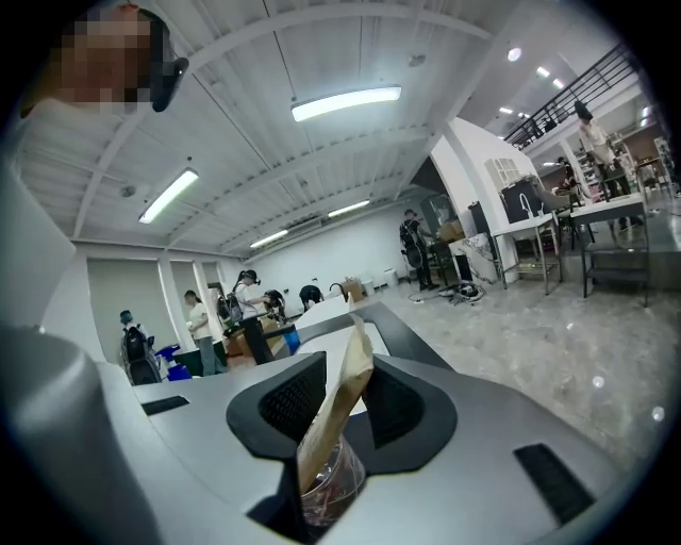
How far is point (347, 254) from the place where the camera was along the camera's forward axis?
4453 mm

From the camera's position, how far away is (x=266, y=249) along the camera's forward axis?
14.681 feet

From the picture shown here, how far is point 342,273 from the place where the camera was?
446.6 centimetres

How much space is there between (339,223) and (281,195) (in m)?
1.833

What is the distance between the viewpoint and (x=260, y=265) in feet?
14.788

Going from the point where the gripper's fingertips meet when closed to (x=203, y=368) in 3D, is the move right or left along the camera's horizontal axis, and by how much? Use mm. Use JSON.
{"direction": "left", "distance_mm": 2231}

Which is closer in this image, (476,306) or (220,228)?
(476,306)

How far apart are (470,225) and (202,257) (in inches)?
245.55

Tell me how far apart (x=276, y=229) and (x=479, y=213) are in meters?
4.642

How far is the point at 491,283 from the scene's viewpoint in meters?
1.904

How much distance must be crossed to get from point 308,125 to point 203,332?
338.8 centimetres

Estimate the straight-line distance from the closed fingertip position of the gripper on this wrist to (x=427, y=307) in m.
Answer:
2.625

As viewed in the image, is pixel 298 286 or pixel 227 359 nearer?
pixel 227 359

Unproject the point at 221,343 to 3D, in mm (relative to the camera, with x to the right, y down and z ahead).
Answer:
(-2372, 1387, 2600)

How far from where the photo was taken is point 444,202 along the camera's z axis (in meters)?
3.418

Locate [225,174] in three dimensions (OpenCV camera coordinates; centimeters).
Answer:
(-170.2, -144.8, 181.8)

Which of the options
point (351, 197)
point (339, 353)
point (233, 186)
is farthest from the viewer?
point (351, 197)

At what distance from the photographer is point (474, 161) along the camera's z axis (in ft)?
5.333

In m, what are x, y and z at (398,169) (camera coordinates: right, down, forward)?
(1.411, -2.579, 3.481)

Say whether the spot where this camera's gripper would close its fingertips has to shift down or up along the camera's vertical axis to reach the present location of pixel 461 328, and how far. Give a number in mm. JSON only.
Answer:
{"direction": "down", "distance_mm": 523}

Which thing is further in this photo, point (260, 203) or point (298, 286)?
point (298, 286)

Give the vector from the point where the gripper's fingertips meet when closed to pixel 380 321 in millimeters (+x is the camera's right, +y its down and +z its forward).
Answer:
(145, 122, 449)

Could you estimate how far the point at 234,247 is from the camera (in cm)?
395.9

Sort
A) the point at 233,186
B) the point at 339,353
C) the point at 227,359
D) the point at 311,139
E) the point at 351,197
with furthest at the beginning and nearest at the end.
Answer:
the point at 351,197, the point at 227,359, the point at 233,186, the point at 311,139, the point at 339,353

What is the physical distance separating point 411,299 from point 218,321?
4447 millimetres

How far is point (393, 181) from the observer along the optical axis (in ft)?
12.816

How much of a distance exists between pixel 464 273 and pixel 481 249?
45.5 centimetres
